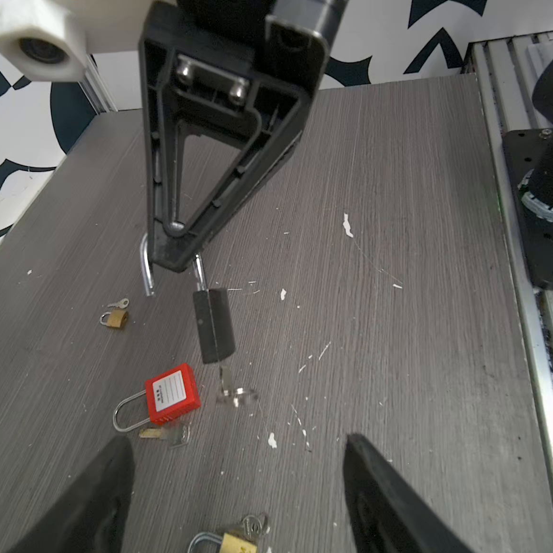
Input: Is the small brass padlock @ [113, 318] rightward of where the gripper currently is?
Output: No.
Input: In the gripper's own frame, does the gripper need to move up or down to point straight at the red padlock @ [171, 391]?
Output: Down.
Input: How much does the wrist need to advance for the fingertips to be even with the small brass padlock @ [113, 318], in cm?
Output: 26.1 centimeters.
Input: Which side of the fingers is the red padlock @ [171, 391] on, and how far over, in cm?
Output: 5.8 centimeters to the left.
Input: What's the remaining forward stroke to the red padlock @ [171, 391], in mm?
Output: 164 millimeters.
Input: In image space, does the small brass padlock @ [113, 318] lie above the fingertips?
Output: Yes.
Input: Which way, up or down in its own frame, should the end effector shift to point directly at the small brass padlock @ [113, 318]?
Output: Down.
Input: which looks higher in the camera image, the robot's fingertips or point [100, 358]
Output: Point [100, 358].
